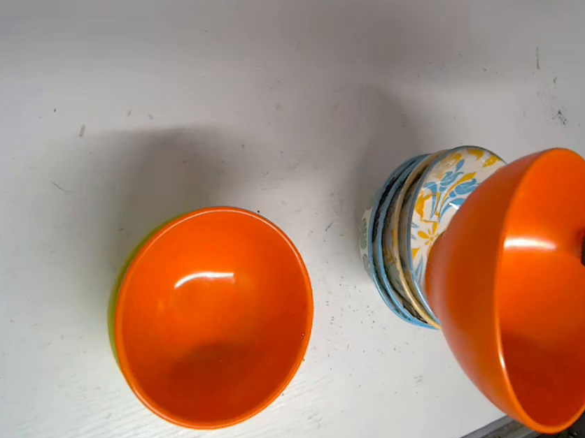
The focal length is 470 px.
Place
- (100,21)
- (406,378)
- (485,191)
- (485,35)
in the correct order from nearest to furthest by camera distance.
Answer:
(485,191) < (100,21) < (406,378) < (485,35)

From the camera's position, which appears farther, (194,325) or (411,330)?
(411,330)

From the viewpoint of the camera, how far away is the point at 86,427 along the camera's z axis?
0.970 ft

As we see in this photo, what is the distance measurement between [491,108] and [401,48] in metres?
0.119

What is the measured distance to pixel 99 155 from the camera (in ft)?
0.988

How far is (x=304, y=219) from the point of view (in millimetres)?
366

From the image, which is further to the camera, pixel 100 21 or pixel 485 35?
pixel 485 35

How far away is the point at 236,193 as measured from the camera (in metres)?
0.342

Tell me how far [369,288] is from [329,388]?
0.083 m

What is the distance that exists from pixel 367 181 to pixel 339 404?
6.78 inches

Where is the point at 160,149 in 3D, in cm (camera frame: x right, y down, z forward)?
(-8.8, -4.4, 31.8)

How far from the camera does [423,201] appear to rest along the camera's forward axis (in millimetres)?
301

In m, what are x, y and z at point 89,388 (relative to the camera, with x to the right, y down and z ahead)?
(-0.127, 0.100, 0.297)

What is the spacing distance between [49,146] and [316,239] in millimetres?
193

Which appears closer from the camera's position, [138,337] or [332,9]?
[138,337]

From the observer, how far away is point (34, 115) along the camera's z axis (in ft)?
0.935

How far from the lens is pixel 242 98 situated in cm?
34.4

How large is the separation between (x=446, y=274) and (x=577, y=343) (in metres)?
0.085

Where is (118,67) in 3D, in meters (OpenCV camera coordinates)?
(-0.111, -0.091, 0.307)

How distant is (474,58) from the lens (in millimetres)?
450

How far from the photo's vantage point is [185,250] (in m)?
0.279

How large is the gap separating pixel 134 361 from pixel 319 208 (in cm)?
18.2

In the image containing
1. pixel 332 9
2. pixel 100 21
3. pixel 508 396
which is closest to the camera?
pixel 508 396
